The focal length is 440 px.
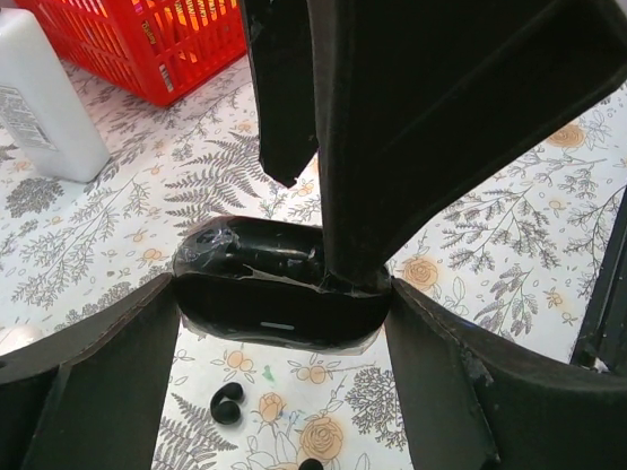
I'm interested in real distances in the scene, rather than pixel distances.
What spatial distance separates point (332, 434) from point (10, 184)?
0.422m

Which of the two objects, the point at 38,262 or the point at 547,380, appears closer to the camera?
the point at 547,380

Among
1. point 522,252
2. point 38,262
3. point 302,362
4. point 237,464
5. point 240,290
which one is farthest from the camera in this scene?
point 38,262

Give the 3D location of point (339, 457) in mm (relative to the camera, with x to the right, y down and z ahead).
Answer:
(16, 138, 276)

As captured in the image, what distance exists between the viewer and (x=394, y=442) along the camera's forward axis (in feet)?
0.917

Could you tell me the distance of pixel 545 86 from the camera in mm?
94

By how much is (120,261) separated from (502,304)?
1.031 feet

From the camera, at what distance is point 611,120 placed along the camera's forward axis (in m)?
0.451

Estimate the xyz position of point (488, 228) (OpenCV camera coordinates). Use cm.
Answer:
(14.6, -0.5, 37.8)

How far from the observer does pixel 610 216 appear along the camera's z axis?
378mm

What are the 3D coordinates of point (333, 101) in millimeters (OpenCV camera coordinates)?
(4, -27, 89)

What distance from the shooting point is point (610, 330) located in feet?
1.043

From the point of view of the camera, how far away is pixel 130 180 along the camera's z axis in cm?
44.6

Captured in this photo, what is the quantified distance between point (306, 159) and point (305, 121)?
0.016 metres

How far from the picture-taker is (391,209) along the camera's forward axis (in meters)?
0.108

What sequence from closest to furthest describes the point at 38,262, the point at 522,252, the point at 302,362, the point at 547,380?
the point at 547,380, the point at 302,362, the point at 522,252, the point at 38,262

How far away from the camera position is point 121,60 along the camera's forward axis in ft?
1.561

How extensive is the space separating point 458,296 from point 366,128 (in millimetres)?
274

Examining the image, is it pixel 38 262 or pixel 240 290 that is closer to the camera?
pixel 240 290

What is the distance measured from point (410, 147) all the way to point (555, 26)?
35 mm

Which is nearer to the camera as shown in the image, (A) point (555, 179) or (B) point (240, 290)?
(B) point (240, 290)

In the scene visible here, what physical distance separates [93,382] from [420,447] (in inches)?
3.15

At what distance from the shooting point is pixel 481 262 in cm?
35.8
